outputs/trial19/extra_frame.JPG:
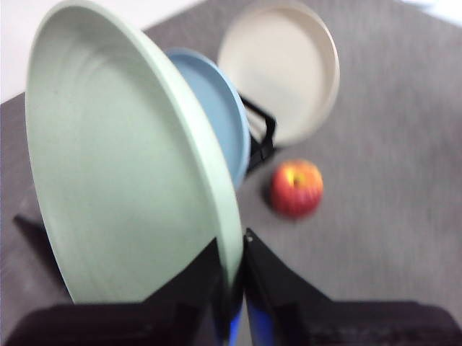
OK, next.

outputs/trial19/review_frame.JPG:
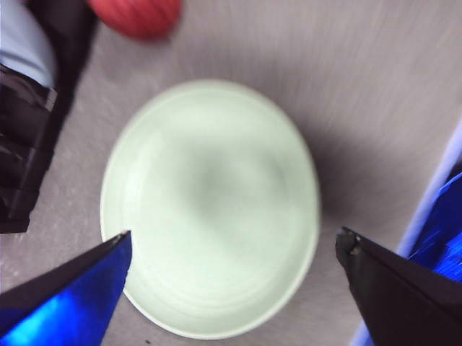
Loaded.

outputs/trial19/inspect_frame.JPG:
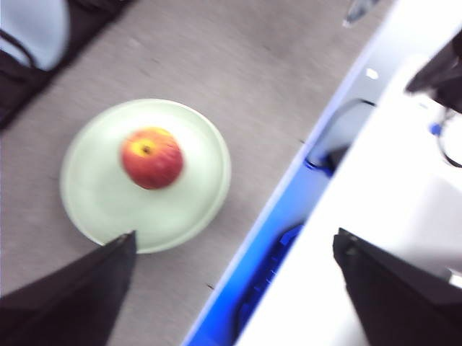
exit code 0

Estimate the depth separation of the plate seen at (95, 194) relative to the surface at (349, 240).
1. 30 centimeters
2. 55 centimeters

1.

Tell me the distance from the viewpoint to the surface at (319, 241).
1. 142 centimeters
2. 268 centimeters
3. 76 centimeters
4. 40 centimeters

4.

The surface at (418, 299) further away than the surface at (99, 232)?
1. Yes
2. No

2.

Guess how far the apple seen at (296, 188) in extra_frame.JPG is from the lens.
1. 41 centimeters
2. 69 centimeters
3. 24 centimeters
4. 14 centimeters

1.

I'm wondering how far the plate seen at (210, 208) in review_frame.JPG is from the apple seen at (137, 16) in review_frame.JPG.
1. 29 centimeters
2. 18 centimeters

2.

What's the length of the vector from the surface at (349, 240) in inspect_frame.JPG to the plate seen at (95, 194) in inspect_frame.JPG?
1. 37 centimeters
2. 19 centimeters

1.

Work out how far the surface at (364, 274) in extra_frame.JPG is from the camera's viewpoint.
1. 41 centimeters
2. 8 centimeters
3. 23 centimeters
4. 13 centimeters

1.

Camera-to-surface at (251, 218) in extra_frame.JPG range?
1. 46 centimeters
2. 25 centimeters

1.

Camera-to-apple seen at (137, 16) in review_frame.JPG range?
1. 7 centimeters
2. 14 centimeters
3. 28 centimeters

3.

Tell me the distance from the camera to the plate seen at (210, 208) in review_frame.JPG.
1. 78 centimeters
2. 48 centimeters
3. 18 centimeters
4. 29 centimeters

4.

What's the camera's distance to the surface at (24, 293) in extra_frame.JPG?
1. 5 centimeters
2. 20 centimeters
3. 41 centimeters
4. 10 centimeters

3.

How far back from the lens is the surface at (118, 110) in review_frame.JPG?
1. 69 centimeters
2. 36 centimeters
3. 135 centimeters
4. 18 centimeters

2.

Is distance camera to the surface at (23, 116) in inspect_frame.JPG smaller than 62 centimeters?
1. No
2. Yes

2.

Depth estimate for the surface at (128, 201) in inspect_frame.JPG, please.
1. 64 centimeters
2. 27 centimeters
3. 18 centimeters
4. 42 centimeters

4.

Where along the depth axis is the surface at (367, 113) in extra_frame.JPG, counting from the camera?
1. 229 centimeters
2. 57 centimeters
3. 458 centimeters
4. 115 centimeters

2.

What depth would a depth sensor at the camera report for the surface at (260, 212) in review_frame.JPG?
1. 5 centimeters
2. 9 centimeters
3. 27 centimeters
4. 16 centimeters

3.

